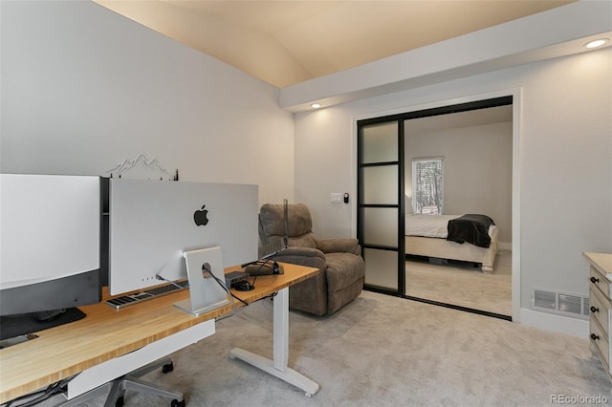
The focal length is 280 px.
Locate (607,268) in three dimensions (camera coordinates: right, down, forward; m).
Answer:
(1.74, 0.38, 1.64)

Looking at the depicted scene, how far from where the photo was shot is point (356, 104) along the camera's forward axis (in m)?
3.58

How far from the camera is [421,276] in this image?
13.3ft

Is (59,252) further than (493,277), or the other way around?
(493,277)

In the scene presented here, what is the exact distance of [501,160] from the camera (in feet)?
19.2

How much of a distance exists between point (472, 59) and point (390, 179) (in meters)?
1.40

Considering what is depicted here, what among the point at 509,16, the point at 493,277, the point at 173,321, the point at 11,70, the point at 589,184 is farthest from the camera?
the point at 493,277

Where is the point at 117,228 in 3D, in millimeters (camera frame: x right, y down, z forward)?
(-593, 80, 893)

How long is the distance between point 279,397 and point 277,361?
20cm

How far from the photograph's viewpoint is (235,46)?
3469 mm

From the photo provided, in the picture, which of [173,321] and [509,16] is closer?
[173,321]

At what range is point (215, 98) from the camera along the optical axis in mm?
3012

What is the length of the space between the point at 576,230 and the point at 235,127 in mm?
3356

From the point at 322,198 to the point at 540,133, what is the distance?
2.35m

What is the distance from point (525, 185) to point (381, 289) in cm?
183

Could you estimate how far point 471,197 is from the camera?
6.23m

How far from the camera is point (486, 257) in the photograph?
13.7 feet

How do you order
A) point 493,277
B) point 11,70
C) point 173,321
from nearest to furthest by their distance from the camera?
point 173,321, point 11,70, point 493,277

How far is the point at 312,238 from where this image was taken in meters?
3.45

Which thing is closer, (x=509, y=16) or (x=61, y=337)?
(x=61, y=337)

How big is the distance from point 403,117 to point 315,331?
96.9 inches

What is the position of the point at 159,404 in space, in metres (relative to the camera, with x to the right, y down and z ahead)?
(-0.80, 1.10, 1.55)

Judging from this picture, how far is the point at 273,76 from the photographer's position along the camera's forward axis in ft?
13.2
